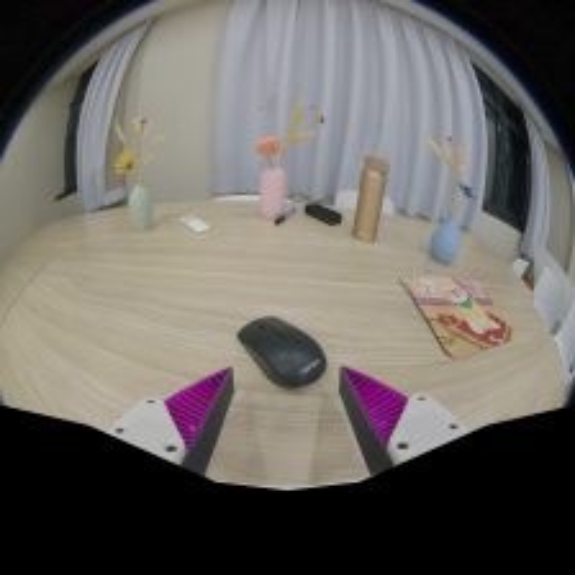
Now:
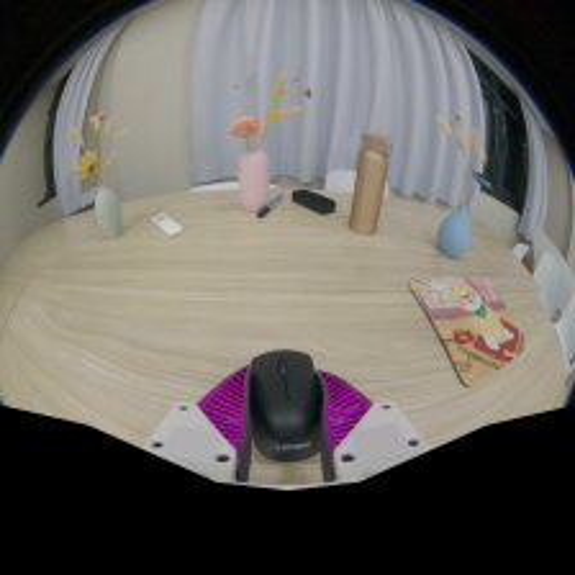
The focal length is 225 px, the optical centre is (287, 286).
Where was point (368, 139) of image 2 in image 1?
[369, 160]
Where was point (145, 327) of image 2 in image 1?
[178, 294]
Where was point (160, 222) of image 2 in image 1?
[188, 221]
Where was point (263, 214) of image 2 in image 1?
[279, 221]
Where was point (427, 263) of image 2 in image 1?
[419, 265]
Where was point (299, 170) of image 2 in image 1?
[311, 189]
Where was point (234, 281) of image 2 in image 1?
[255, 266]
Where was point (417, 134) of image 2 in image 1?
[421, 157]
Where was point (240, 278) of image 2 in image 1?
[260, 265]
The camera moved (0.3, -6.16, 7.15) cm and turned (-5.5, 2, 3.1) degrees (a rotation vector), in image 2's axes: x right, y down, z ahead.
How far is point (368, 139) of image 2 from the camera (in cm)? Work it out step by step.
Same point in image 1: (369, 160)
Lens distortion: too large to triangulate
Estimated depth: about 33.4 cm
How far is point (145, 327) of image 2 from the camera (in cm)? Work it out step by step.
Same point in image 1: (178, 294)
Lens distortion: too large to triangulate
Estimated depth: about 24.4 cm
